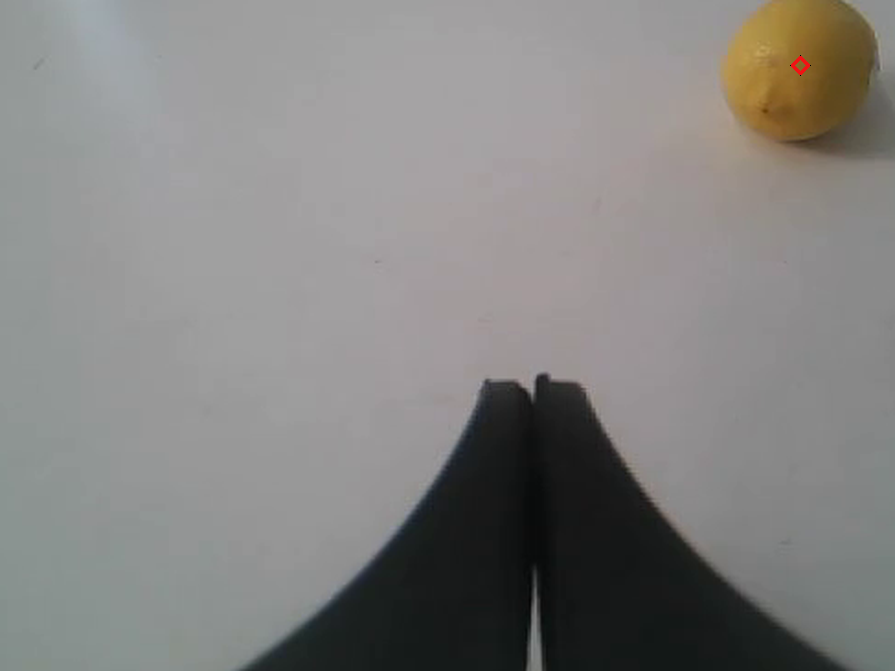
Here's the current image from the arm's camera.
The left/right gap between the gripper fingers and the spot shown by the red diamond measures 4 inches right.
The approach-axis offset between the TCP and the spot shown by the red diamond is 9 inches.
